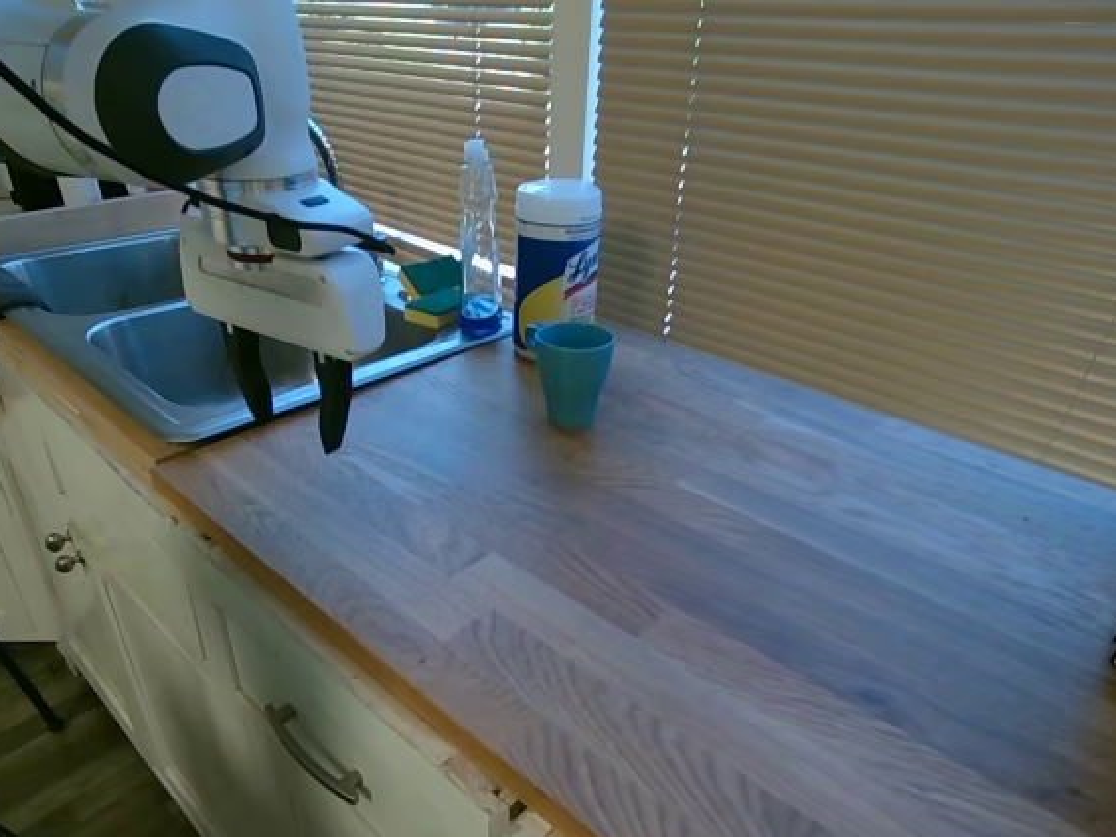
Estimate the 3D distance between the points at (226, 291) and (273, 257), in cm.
8.8
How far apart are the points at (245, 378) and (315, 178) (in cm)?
19.1
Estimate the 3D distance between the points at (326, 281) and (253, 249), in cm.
7.2
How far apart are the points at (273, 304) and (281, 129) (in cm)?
12.8
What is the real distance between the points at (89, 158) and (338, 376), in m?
0.222
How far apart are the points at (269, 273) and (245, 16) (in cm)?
16.9
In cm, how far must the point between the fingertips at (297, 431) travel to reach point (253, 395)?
4.9
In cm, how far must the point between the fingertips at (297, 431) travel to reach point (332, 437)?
5.1
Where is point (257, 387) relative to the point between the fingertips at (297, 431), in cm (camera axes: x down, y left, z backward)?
-3.8, 3.5, 0.0
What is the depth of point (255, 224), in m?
0.540
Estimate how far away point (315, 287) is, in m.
0.564
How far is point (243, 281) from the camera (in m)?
0.607
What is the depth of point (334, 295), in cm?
54.4
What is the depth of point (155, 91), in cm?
43.0
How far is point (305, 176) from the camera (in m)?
0.550
